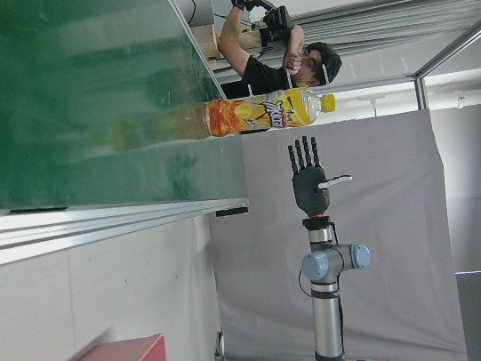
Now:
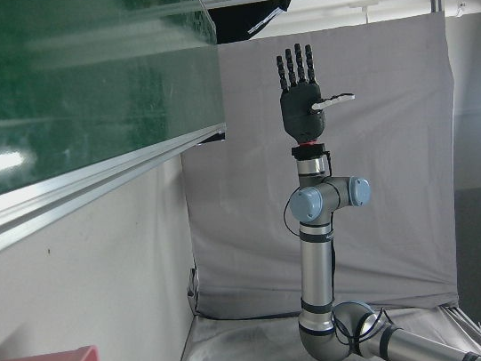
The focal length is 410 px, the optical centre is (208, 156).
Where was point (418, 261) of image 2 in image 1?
[427, 329]
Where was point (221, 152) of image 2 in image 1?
[245, 225]
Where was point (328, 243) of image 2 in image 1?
[335, 299]
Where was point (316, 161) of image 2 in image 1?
[324, 231]
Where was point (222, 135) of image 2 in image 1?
[245, 209]
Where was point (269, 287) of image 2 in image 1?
[290, 353]
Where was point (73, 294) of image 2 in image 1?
[137, 317]
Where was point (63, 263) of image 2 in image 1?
[132, 292]
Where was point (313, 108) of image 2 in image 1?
[319, 186]
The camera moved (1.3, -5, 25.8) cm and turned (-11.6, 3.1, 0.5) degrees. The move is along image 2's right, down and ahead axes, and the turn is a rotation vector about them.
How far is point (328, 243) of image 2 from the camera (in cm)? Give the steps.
Match in image 1: (335, 299)
Lens distortion: small
Without the rotation = (335, 299) rotated by (11.6, -3.1, -0.5) degrees = (307, 209)
Disparity in y = 209 − 243 = -34 px
Pixels from centre = 209 − 156 = 53 px
Depth = (focal length × move down − pixels from centre × move ahead) / disparity = (410 × (-5) − 53 × 25.8) / (-34) = (-2050 − 1367.4) / (-34) = -3417.4 / (-34) = 100.5 cm
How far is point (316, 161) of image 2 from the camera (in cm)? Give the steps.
Match in image 1: (324, 231)
Lens distortion: small
Without the rotation = (324, 231) rotated by (11.6, -3.1, -0.5) degrees = (299, 146)
Disparity in x = 299 − 316 = -17 px
Pixels from centre = 299 − 208 = 91 px
Depth = (focal length × move right − pixels from centre × move ahead) / disparity = (410 × 1.3 − 91 × 25.8) / (-17) = (533 − 2347.8) / (-17) = -1814.8 / (-17) = 106.8 cm
